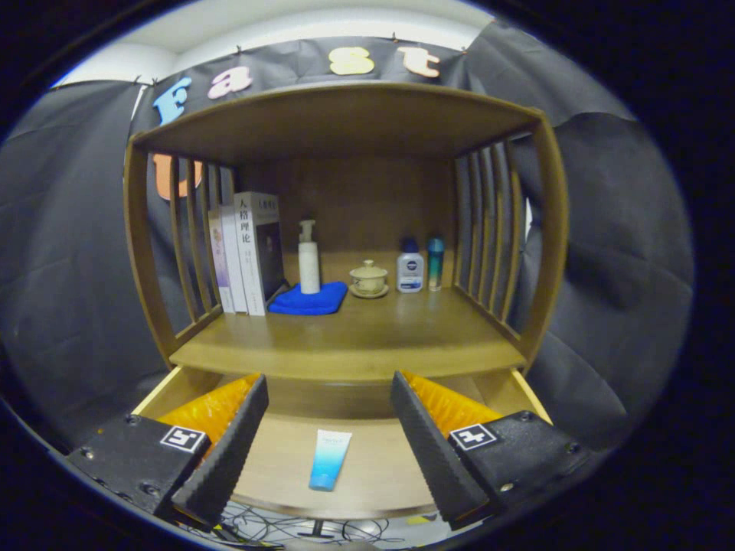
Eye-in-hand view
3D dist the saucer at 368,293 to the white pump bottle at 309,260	15.4 centimeters.
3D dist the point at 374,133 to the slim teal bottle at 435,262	35.7 centimeters.
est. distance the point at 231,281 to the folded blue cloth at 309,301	16.2 centimeters.
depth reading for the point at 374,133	36.1 centimeters.
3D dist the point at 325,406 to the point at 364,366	13.4 centimeters.
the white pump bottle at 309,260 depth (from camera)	53.4 centimeters.
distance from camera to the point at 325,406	34.2 centimeters.
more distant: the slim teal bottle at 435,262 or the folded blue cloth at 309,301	The slim teal bottle.
